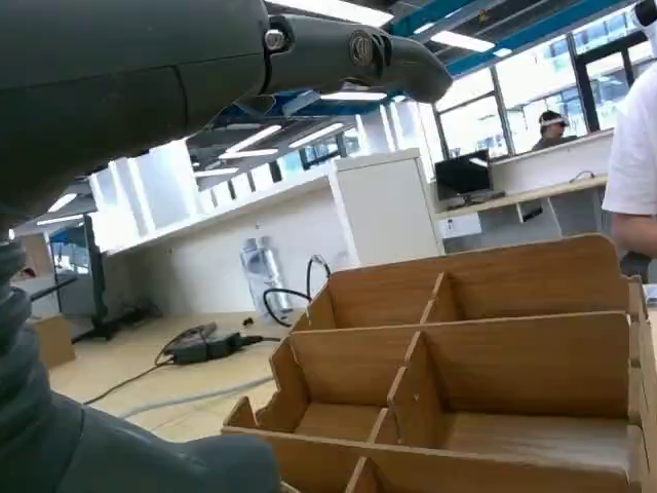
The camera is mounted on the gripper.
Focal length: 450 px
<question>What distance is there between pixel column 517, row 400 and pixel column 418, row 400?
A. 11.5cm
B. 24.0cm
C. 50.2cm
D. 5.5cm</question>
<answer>D</answer>
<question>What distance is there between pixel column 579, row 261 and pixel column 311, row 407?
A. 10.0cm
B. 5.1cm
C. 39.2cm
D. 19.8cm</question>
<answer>D</answer>
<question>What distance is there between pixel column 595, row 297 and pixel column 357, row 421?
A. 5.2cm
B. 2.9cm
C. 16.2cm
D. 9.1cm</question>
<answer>C</answer>
